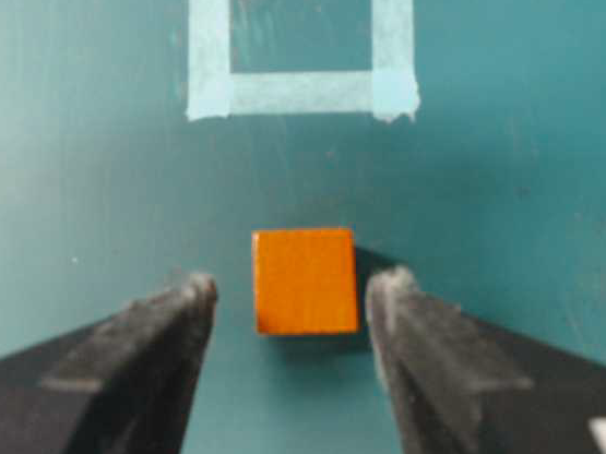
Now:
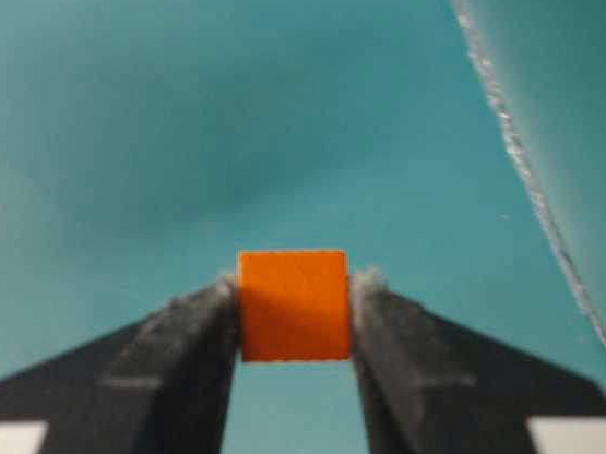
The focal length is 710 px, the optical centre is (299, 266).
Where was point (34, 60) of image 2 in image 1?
out of view
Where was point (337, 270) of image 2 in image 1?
moved
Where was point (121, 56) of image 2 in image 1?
out of view
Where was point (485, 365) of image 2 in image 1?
on the gripper
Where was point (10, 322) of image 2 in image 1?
out of view
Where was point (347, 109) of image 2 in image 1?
out of view
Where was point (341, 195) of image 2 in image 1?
out of view
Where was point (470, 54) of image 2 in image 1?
out of view
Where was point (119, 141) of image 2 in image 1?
out of view
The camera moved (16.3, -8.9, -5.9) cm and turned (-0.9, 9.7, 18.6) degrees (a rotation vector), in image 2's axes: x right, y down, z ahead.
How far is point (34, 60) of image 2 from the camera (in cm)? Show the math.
Match in image 1: out of view, so can't triangulate
Depth by eye ≈ 28.2 cm
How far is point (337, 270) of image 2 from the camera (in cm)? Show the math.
Match in image 1: it moved, so can't triangulate
Depth by eye ≈ 15.3 cm
